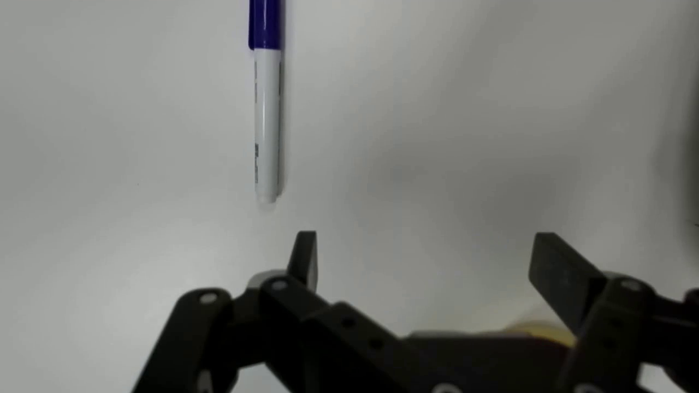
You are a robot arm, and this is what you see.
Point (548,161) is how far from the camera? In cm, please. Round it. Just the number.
25
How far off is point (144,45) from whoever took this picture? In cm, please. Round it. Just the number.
25
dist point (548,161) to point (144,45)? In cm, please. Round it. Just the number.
26
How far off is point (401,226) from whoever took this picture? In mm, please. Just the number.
272
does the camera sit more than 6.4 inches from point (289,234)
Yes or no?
Yes.
